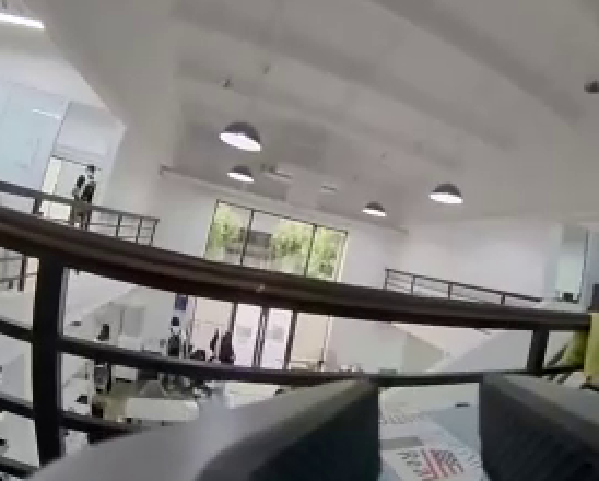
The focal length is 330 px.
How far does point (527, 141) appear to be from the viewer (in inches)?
157.42

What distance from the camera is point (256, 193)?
7.32 meters

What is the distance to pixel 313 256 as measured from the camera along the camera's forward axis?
741.0 centimetres

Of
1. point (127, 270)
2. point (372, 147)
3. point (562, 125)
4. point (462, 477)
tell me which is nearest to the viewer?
point (462, 477)

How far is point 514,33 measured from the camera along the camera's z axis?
2.43m

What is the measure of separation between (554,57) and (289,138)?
4.64 m

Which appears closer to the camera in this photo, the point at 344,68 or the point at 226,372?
the point at 226,372

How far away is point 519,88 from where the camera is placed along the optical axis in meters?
3.08

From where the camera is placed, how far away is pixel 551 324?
901mm

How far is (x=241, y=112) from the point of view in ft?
18.79

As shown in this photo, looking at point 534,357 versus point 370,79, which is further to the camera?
point 370,79

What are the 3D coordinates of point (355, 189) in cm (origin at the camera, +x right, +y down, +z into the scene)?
(117.6, -112.3, 709.2)

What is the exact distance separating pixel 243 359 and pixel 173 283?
7.43 meters

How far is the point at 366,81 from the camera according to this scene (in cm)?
409.9

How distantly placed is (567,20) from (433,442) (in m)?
3.54

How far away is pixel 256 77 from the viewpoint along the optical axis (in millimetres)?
4722

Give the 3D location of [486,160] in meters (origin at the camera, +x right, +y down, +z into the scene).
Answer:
(3.159, -1.406, 4.932)

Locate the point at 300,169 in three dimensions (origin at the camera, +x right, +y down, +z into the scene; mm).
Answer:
(-11, -1419, 6675)

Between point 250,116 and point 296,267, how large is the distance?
327.0 centimetres

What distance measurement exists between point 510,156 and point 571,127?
49.19 inches

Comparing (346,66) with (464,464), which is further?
(346,66)

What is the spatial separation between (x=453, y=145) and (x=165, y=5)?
4.55 metres

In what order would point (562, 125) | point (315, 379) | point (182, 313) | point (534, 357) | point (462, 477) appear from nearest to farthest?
point (462, 477) → point (315, 379) → point (534, 357) → point (562, 125) → point (182, 313)
